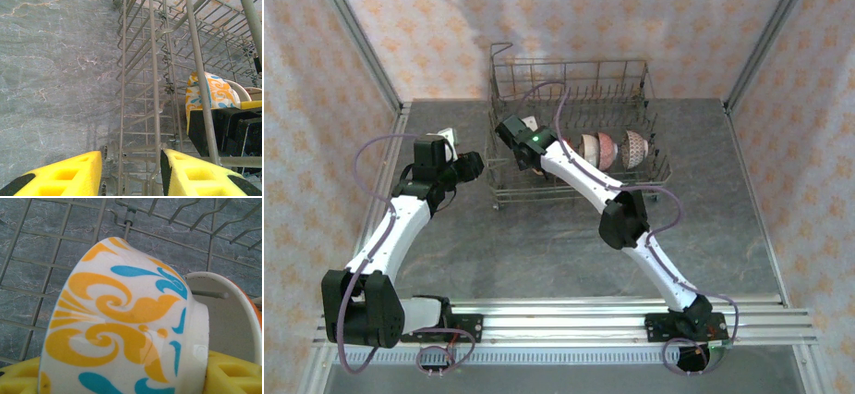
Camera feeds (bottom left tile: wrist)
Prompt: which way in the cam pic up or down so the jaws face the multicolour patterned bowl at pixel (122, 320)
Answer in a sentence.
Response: As shown by the wrist cam, the gripper reaches the multicolour patterned bowl at pixel (122, 320) in aim by moving up.

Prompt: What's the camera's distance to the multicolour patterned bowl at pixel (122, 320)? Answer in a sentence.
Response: The scene depth at the multicolour patterned bowl at pixel (122, 320) is 2.3 inches.

